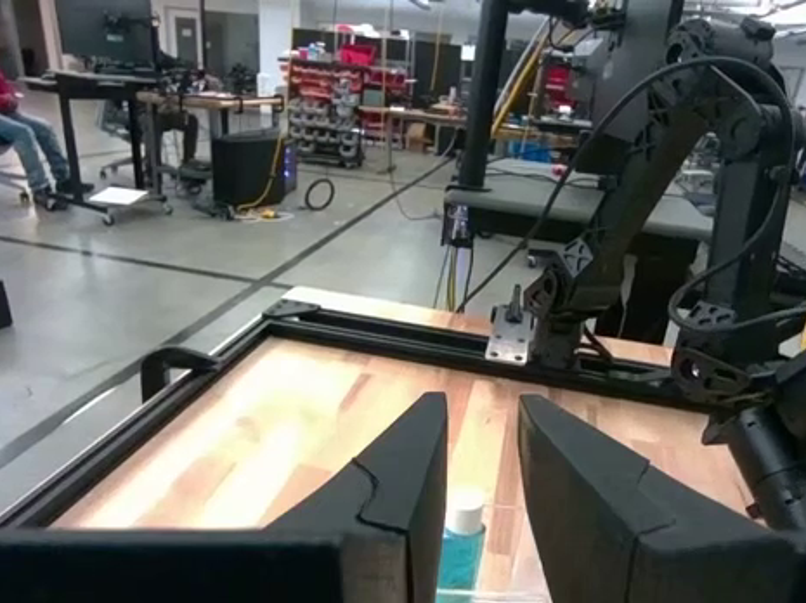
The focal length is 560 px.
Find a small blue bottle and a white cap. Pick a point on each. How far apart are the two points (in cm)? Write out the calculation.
Small blue bottle: pixel (463, 538), depth ≈ 33.9 cm
White cap: pixel (467, 499), depth ≈ 34.4 cm
Offset in the image plane ≈ 2.2 cm
Depth offset = 34.4 - 33.9 = 0.5 cm
Total distance = sqrt(offset in the image plane^2 + depth offset^2) = sqrt(2.2^2 + 0.5^2) = 2.3 cm
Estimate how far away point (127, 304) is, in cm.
272.6
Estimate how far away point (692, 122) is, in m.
0.48
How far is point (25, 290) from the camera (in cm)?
275.5
